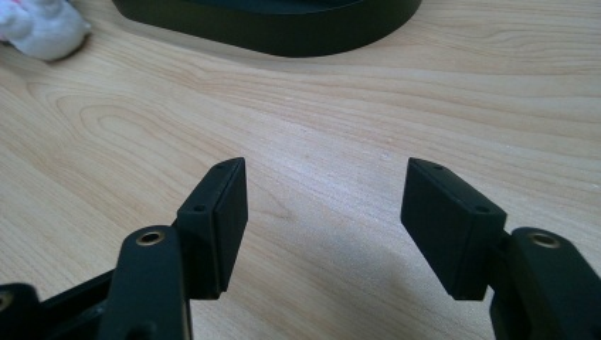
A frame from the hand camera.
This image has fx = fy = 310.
### How far is the spot at pixel 546,114 from where the picture was taken, in cm?
14.6 cm

### How far apart are the toy at 43,27 and the spot at pixel 546,114 in real space, point to point, in cm?
33.8 cm

### Tell me if the spot at pixel 363,132 is beyond 30 cm from the camera.
no

### How far off is the toy at 43,27 from whoever took this picture, in cm?
23.5 cm

